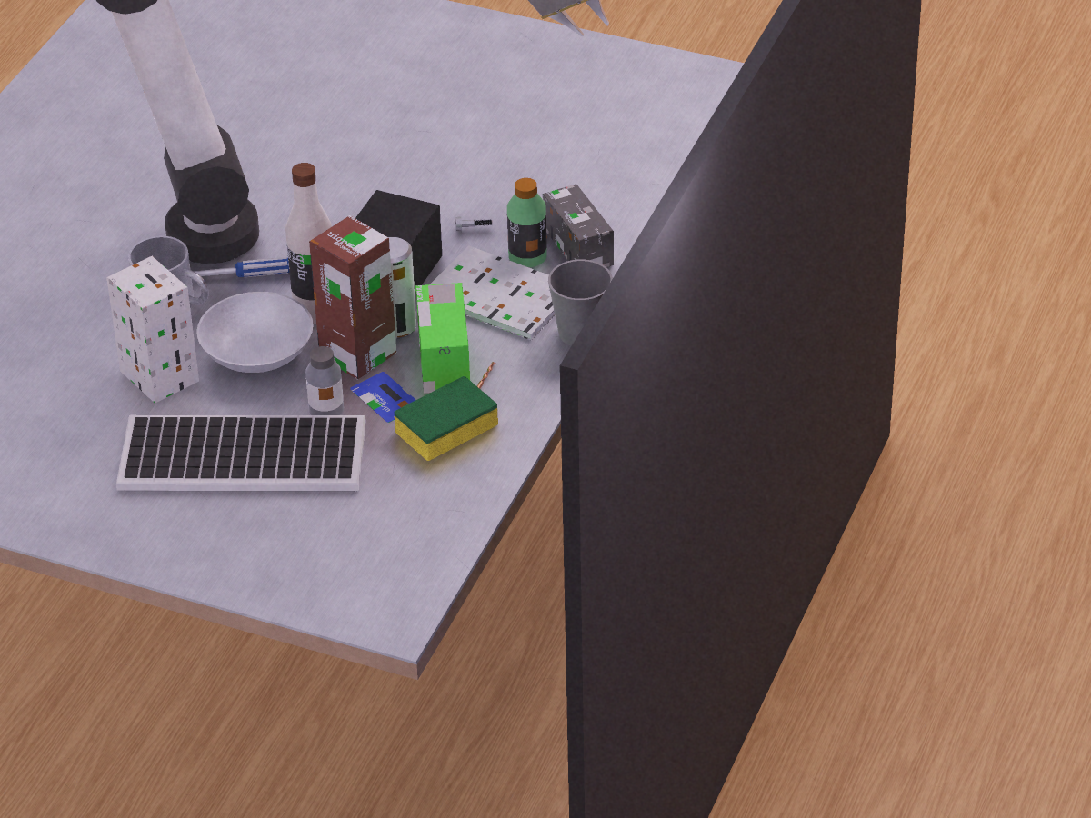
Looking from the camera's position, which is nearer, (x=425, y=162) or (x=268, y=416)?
(x=268, y=416)

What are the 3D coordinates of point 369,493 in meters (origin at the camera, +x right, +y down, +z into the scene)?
(-0.218, 0.104, 3.811)

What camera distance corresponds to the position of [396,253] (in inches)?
155.66

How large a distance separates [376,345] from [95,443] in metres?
0.381

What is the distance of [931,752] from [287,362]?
3.628 feet

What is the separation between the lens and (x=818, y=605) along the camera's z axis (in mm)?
4577

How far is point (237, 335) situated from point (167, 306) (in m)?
0.186

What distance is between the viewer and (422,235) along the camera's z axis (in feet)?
13.361

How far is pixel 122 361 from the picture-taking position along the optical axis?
3.972 metres

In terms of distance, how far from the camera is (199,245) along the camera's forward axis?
4138mm

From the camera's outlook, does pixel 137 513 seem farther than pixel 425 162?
No

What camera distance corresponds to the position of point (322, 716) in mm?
4427

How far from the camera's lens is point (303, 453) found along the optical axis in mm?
3843

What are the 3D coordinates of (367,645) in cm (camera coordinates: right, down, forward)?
(-20.9, 27.8, 361.2)

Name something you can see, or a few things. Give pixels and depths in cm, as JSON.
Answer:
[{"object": "bowl", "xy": [255, 331], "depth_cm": 404.4}, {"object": "bottle", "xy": [324, 384], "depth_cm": 387.5}]

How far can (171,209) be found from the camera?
4.195 metres

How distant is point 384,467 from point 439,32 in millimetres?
960

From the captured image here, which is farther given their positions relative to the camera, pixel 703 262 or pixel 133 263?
pixel 133 263
